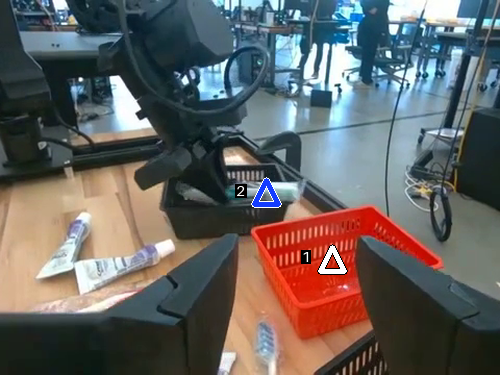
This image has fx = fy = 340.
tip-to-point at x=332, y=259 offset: Right by 6 centimeters, then down by 15 centimeters, then forward by 23 centimeters
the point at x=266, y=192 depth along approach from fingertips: 28 centimeters
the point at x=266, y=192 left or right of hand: Left
